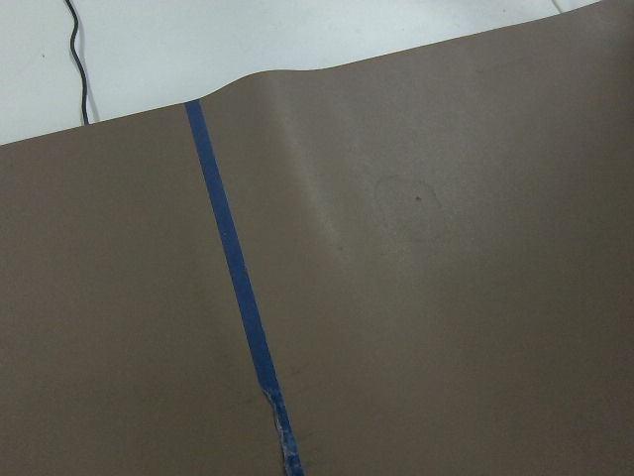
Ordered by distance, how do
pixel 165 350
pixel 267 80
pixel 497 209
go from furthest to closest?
pixel 267 80
pixel 497 209
pixel 165 350

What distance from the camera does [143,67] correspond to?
1.501 feet

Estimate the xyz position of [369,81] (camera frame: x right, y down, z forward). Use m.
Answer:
(0.038, -0.114, 0.330)

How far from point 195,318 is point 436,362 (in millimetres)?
138

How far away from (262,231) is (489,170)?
0.155 metres

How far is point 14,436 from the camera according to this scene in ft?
0.775

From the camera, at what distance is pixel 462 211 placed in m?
0.293

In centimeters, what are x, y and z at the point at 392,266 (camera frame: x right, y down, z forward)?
(4.5, 1.5, 27.8)

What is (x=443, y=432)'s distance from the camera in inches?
9.56

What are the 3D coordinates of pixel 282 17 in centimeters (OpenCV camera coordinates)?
(-3.7, -23.7, 48.8)

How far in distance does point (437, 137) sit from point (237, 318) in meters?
0.179

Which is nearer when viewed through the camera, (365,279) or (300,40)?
(365,279)

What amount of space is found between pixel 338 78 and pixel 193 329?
199mm

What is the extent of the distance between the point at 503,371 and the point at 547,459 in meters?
0.047

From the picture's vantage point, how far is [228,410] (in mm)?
244

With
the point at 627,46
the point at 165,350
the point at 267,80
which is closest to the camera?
the point at 165,350

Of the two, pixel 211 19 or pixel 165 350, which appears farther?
pixel 211 19

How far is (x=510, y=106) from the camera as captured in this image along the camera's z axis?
32.5 centimetres

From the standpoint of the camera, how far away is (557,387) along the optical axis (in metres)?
0.252

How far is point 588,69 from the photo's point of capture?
34.0 cm

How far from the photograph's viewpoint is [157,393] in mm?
247

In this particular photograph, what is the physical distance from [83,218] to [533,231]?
0.280 m
